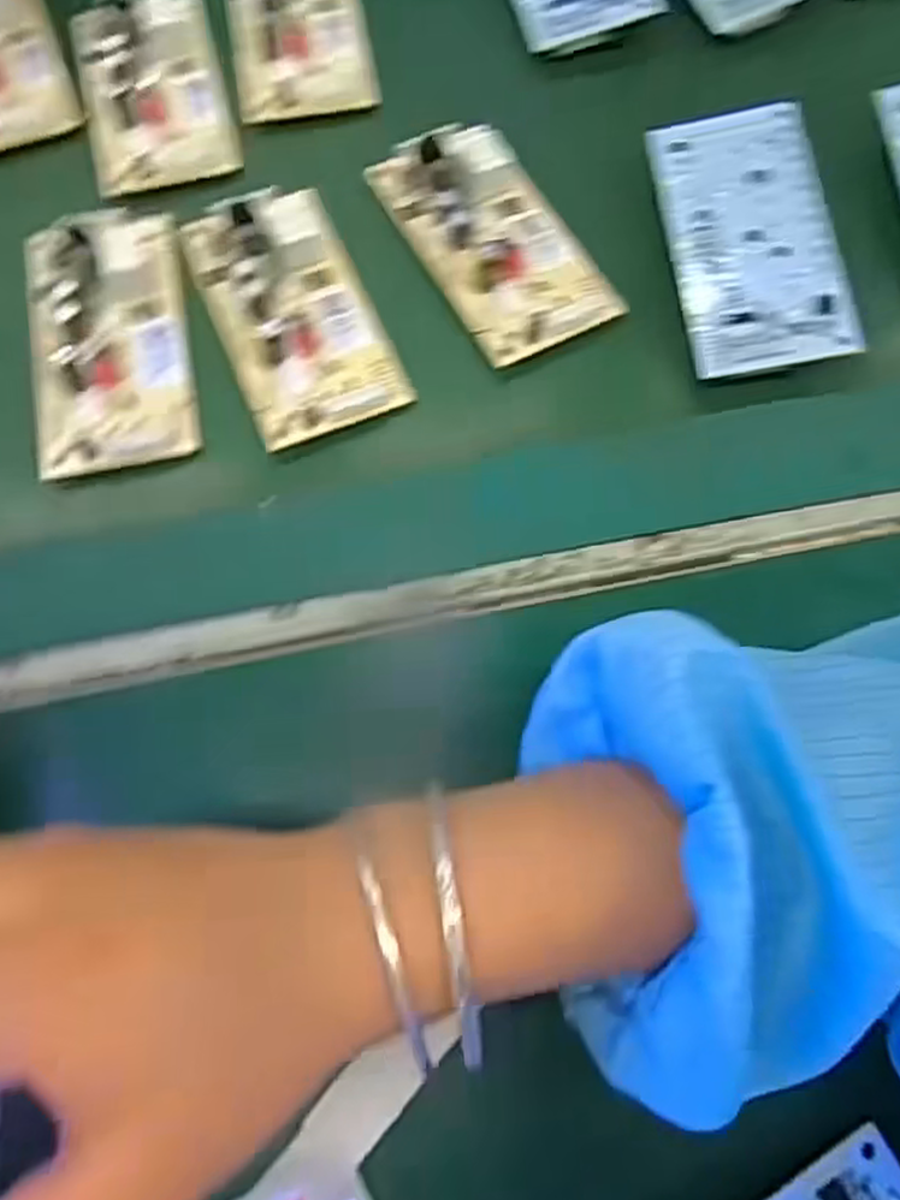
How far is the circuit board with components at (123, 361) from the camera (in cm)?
33.4
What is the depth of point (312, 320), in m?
0.328
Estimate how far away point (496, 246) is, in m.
0.342
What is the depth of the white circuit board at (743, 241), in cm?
33.0
